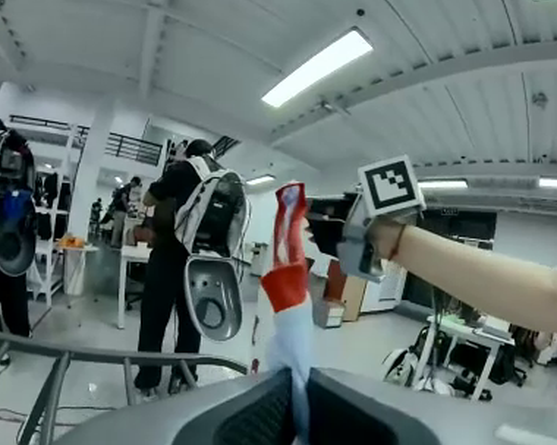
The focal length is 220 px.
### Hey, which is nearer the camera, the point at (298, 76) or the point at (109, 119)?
point at (298, 76)

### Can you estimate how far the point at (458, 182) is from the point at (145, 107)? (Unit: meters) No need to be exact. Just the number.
4.5

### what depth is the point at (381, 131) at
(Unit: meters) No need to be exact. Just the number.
2.9

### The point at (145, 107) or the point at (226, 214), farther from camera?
point at (145, 107)

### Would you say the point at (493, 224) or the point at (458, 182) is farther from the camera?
point at (493, 224)

